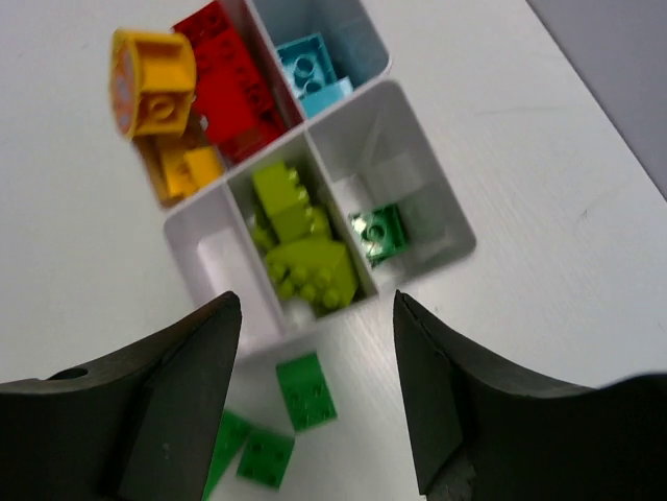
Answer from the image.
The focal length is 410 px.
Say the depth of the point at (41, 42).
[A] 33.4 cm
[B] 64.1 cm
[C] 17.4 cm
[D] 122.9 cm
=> [A]
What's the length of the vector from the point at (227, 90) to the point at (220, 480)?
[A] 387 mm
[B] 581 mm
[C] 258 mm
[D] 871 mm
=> [C]
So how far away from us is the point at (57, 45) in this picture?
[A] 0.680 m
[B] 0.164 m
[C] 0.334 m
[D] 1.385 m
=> [C]
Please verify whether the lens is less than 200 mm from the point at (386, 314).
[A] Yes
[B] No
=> [B]
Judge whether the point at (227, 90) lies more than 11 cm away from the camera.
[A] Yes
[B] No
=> [A]
